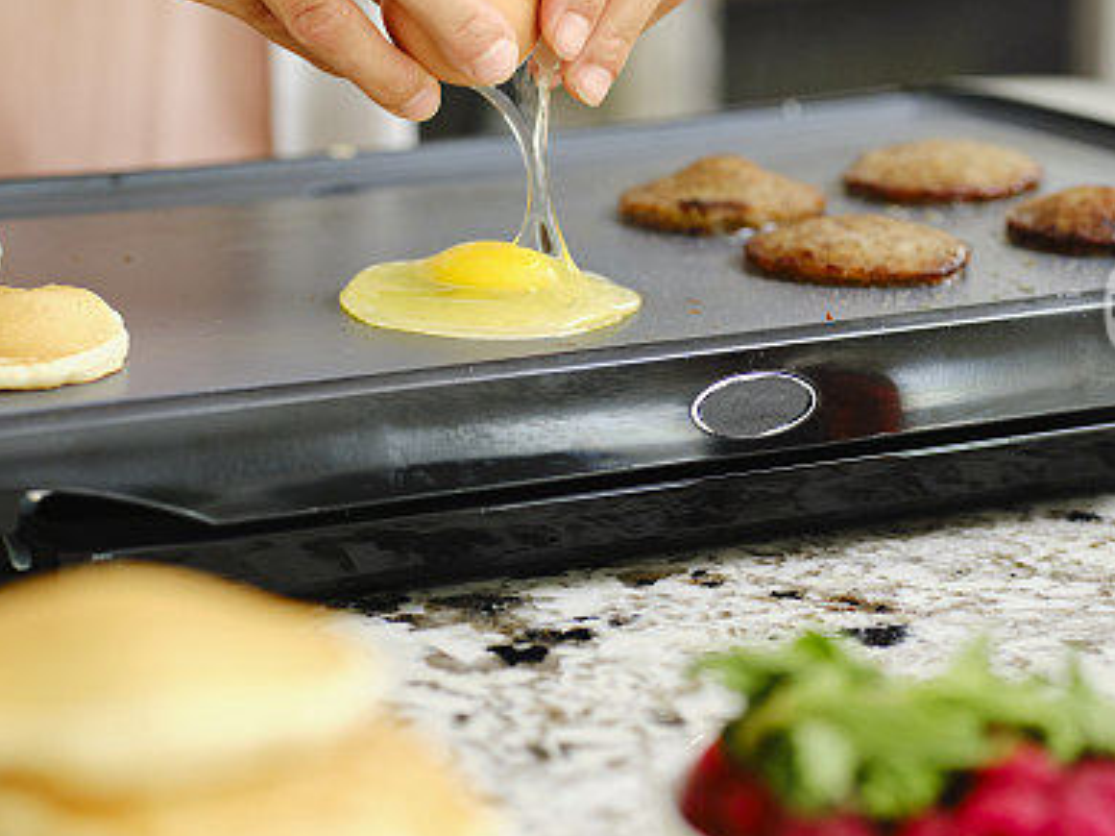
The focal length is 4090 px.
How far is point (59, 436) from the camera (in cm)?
103.4
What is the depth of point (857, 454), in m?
1.15
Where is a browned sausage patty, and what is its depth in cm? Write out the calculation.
Location: (857, 252)
Edges: (744, 249), (966, 255)
Size in the image = √((966 - 744)² + (255 - 249)²) = 222 px
Physical size ≈ 6.7 cm
Distance = focal length · physical size / size in the image = 4090 · 6.7 / 222 = 123.4 cm
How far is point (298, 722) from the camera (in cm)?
72.3
